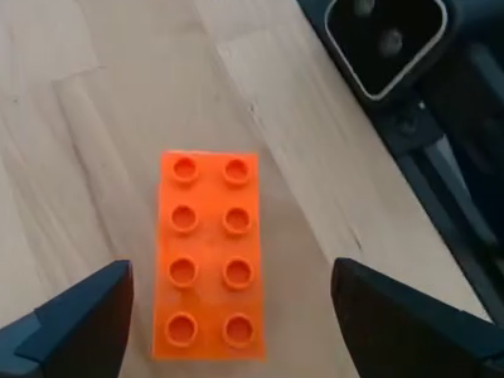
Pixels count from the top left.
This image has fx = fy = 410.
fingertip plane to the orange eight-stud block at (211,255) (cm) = 1.3
